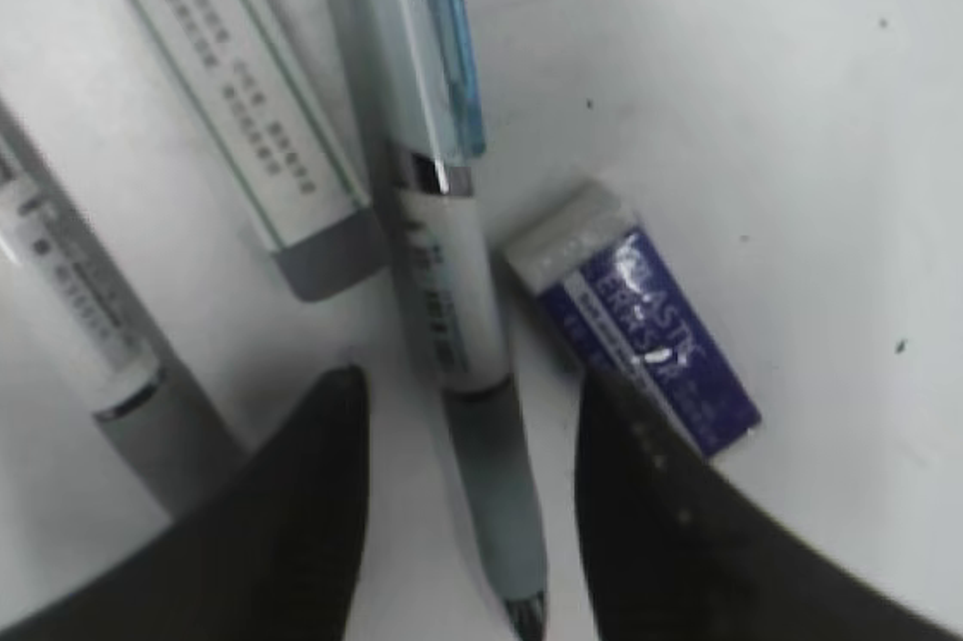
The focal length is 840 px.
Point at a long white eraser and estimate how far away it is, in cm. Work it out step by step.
Location: (233, 64)
Opposite edges: (184, 90), (284, 33)
Size in pixels = √((284 - 184)² + (90 - 33)²) = 115 px
Real size ≈ 1.5 cm
Depth = focal length · real size / size in pixels = 840 · 1.5 / 115 = 11.0 cm
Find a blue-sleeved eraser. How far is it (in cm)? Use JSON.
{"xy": [652, 341], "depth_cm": 13.0}
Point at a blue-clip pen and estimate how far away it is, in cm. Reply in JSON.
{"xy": [429, 219], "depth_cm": 12.1}
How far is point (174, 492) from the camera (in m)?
0.125
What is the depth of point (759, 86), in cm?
13.3
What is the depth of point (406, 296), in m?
0.131
